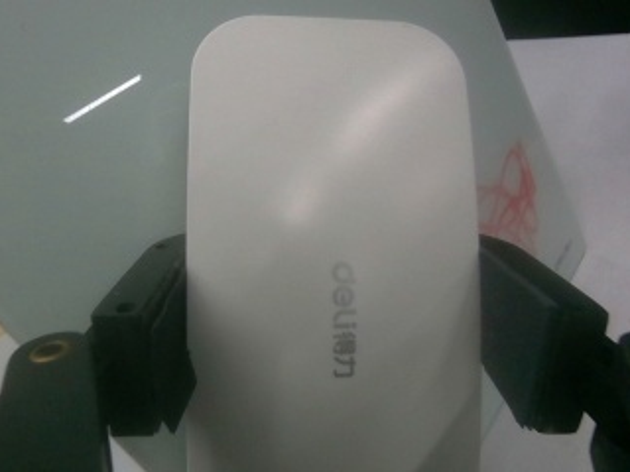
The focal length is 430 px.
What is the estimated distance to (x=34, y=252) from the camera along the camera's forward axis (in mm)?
95

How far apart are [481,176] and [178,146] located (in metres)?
0.13

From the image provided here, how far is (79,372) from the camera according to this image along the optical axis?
0.190 ft

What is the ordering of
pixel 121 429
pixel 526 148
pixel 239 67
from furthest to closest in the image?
pixel 526 148
pixel 239 67
pixel 121 429

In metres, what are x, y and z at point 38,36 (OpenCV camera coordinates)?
(-0.066, -0.047, 0.097)

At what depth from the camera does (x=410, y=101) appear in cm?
9.6

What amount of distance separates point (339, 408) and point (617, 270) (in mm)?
213

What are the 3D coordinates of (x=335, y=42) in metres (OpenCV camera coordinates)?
(0.005, -0.044, 0.097)

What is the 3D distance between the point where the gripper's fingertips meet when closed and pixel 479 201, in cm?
9.6

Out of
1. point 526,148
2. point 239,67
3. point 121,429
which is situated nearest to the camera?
point 121,429

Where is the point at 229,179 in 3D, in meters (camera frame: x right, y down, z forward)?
(-0.017, -0.011, 0.083)

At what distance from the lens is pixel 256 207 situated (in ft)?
0.27

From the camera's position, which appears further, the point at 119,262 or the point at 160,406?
the point at 119,262

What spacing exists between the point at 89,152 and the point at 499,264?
0.313 feet

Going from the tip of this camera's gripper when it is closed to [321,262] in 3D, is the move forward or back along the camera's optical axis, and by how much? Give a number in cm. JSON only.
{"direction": "back", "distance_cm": 3.4}

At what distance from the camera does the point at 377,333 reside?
7.6 centimetres

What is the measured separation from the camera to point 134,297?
0.07m

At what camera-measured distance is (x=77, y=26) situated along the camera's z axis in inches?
3.98

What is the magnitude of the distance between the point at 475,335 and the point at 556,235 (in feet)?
0.53

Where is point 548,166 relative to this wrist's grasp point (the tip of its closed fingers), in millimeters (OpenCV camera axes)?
(113, -42, 104)

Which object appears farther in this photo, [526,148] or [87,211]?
[526,148]

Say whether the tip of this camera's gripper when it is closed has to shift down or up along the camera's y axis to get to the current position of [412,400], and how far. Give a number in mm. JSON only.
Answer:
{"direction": "down", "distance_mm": 21}

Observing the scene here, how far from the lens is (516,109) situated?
0.20 meters

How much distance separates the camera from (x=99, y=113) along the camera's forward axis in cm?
10.3

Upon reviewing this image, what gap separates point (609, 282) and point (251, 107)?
21.4 cm

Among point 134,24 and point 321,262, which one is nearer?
point 321,262
